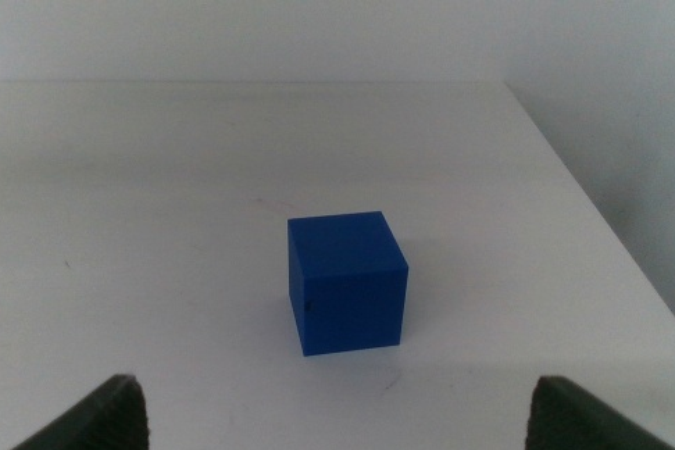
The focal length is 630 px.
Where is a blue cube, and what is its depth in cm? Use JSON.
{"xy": [349, 268], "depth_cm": 28.8}
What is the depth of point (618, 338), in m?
0.32
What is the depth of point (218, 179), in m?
0.46
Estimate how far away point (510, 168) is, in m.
0.48
